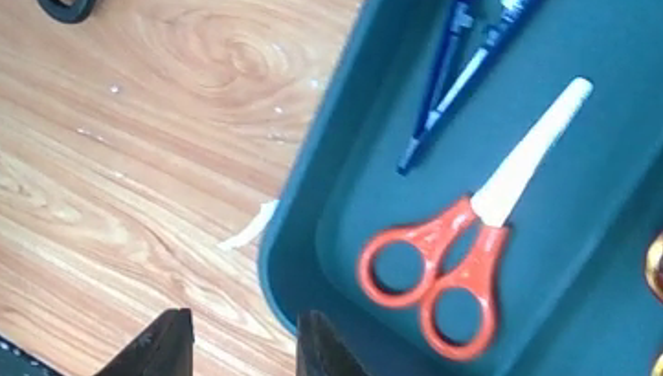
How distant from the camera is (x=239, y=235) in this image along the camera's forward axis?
0.28 meters

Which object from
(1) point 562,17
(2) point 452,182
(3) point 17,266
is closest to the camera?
(1) point 562,17

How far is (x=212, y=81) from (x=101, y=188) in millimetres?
72

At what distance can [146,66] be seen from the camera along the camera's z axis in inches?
10.93

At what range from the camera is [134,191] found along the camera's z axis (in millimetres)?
295

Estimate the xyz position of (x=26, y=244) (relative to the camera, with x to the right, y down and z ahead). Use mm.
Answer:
(-133, 25, 335)

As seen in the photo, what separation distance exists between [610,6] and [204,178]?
0.469 ft

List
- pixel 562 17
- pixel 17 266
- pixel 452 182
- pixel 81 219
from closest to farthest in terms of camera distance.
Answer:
pixel 562 17 < pixel 452 182 < pixel 81 219 < pixel 17 266

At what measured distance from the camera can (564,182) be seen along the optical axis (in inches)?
8.49

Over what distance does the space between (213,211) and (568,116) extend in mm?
126

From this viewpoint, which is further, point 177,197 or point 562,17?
point 177,197

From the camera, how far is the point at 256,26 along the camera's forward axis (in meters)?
0.25

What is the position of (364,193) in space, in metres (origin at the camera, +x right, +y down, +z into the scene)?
(0.010, 0.002, 0.245)

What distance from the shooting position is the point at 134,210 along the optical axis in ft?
0.97

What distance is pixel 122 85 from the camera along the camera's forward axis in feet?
0.94

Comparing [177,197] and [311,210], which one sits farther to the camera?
[177,197]

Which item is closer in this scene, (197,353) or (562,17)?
(562,17)

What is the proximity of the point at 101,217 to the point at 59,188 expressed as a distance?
2.4 cm

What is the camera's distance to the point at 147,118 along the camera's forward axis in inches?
11.16

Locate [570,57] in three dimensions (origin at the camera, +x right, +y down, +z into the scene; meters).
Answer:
(0.060, -0.033, 0.207)

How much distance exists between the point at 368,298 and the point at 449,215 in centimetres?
4.1

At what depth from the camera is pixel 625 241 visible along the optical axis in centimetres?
21.2

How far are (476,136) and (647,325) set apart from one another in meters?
0.07
